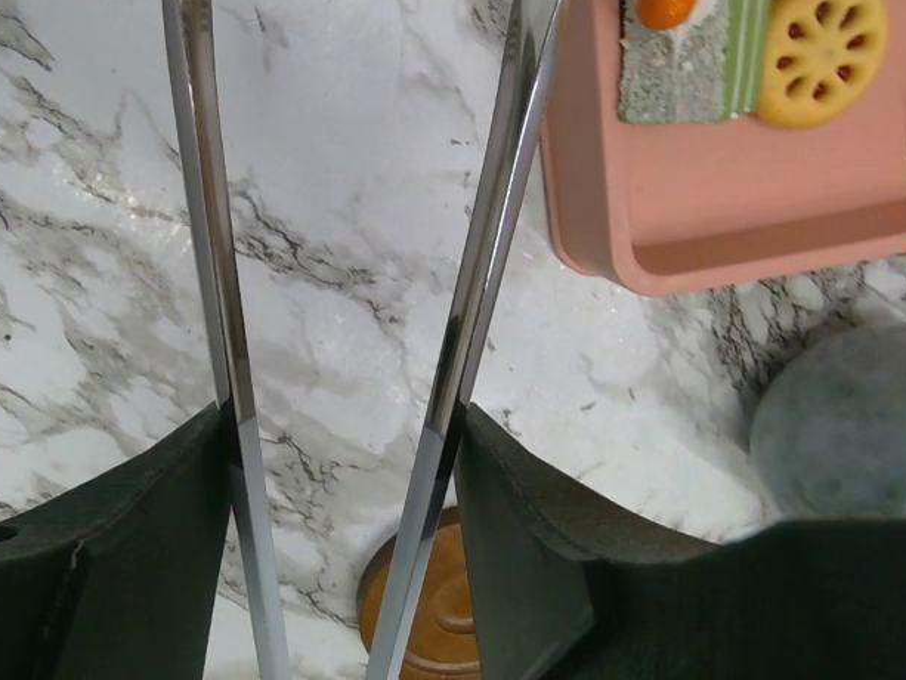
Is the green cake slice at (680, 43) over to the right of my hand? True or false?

True

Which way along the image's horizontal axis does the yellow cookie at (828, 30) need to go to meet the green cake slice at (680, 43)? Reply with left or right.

left

